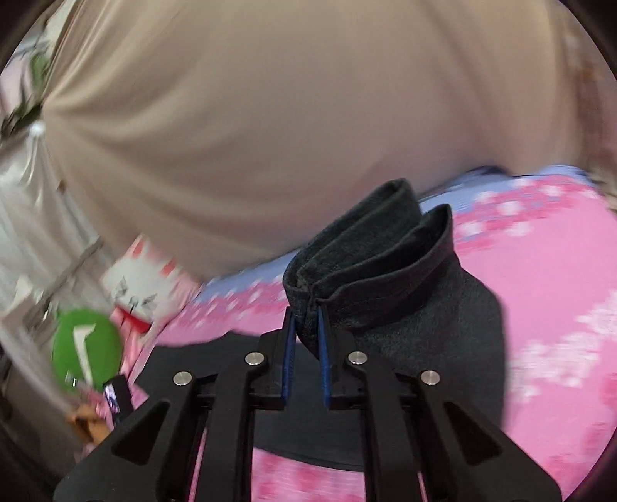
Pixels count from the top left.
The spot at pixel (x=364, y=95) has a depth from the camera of 12 inches.
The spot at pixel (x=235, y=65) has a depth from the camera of 12 inches.
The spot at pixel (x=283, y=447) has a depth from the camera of 9 inches.
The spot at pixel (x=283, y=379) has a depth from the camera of 3 inches.
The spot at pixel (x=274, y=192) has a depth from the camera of 19 inches.
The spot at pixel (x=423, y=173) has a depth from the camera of 16 inches.
